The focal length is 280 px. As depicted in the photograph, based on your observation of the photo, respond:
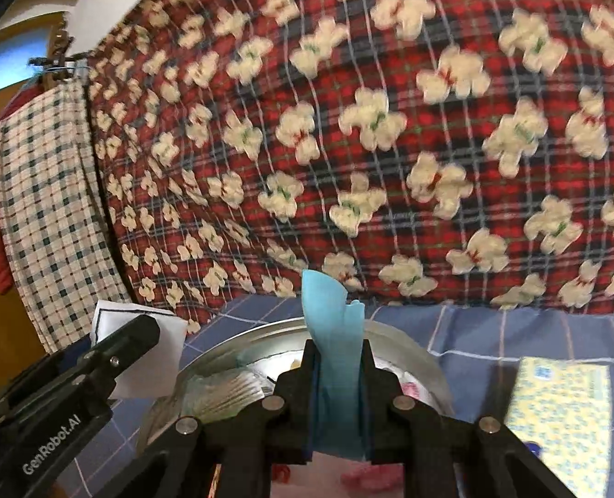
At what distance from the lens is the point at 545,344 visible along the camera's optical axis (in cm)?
22.2

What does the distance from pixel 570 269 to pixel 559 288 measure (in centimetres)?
3.2

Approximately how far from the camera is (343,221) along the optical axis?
360mm

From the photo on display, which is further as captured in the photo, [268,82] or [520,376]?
[268,82]

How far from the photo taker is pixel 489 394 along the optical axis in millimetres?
202

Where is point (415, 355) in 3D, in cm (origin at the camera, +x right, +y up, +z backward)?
(9.0, -8.9, -21.3)

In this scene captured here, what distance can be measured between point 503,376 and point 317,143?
33.8 centimetres

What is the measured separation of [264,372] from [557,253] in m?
0.38

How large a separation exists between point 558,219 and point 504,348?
16.2 cm

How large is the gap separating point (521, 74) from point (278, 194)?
344mm

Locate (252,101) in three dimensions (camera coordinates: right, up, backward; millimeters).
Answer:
(-79, 206, -351)

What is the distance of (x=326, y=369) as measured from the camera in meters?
0.09

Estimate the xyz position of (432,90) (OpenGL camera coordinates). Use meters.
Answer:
(0.124, 0.169, -0.238)

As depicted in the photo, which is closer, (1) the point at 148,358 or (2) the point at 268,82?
(1) the point at 148,358

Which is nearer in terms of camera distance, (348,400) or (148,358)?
(348,400)

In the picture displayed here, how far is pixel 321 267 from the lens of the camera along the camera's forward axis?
0.43 metres

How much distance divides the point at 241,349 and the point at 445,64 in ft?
1.26

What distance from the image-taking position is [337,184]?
0.34 metres

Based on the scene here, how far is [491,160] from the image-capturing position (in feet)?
0.79

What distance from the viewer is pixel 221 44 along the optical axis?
348mm

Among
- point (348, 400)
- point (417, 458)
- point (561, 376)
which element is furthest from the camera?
point (561, 376)

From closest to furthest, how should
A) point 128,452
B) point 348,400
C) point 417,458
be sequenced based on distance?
point 417,458
point 348,400
point 128,452

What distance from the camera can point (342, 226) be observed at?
1.195 ft
